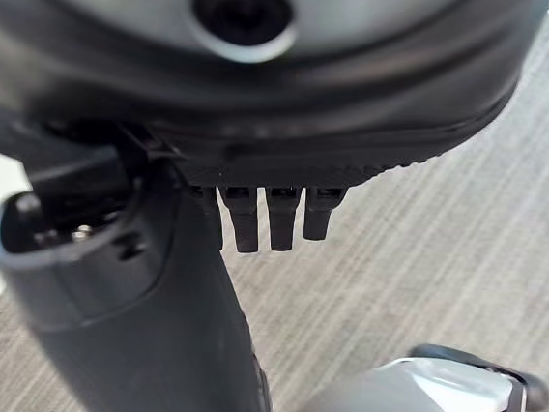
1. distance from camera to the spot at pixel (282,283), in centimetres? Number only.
52.5
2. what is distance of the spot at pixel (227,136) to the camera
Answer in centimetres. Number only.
6.6
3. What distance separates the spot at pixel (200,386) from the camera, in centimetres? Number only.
6.8
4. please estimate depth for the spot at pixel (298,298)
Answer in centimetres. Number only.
51.0
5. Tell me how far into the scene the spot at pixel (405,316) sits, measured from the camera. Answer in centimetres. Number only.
45.9
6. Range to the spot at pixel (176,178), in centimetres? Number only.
6.8
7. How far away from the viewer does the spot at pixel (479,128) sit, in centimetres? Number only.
7.5
